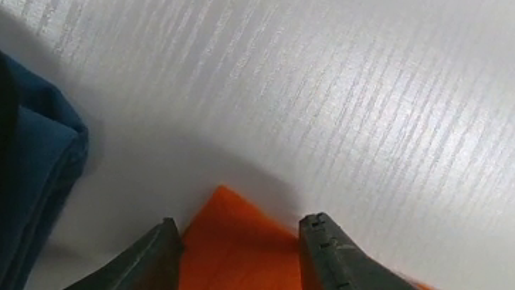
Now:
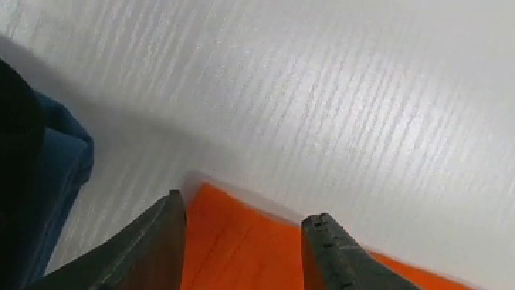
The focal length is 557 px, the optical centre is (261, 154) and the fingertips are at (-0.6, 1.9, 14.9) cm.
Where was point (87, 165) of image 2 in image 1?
[77, 158]
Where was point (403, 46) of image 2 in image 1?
[464, 41]
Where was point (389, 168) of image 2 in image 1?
[437, 184]
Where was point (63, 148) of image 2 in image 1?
[45, 135]
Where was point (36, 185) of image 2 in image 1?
[10, 179]
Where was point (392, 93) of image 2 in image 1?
[447, 96]
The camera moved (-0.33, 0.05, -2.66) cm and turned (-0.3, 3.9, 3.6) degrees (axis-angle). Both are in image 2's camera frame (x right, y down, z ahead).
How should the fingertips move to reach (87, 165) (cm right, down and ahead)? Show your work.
Match in image 1: (77, 158)
Lens distortion: small
With the camera's turn undone = (77, 158) rotated by (0.3, -3.9, -3.6) degrees = (34, 168)
Shift in x = 34 - 87 = -53 px
Pixels from centre = 34 - 261 = -227 px
Depth = (focal length × move right - pixels from centre × move ahead) / shift = (557 × (-0.33) - (-227) × (-2.66)) / (-53) = (-183.81 - 603.82) / (-53) = -787.63 / (-53) = 14.9 cm
Right of the camera = (x - centre x) × depth / focal length = (87 - 261) × 14.9 / 557 = -4.7 cm
Down from the camera = (y - centre y) × depth / focal length = (165 - 154) × 14.9 / 557 = 0.3 cm
From the fingertips = (right, down, depth) - fingertips = (-4.7, 0.3, 14.9) - (-0.6, 1.9, 14.9) = (-4.1, -1.6, 0.0) cm
Would the fingertips close on that exact spot? maybe
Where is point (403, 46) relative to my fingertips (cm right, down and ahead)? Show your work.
Match in image 1: (464, 41)
Lens distortion: small
With the camera's turn undone = (464, 41) rotated by (0.3, -3.9, -3.6) degrees = (415, 29)
Shift in y = 29 - 46 = -17 px
Pixels from centre = 29 - 154 = -125 px
Depth = (focal length × move down - pixels from centre × move ahead) / shift = (557 × 0.05 - (-125) × (-2.66)) / (-17) = (27.85 - 332.5) / (-17) = -304.65 / (-17) = 17.9 cm
Right of the camera = (x - centre x) × depth / focal length = (403 - 261) × 17.9 / 557 = 4.6 cm
Down from the camera = (y - centre y) × depth / focal length = (46 - 154) × 17.9 / 557 = -3.5 cm
From the fingertips = (right, down, depth) - fingertips = (4.6, -3.5, 17.9) - (-0.6, 1.9, 14.9) = (5.2, -5.4, 3.0) cm
Would the fingertips close on that exact spot? no
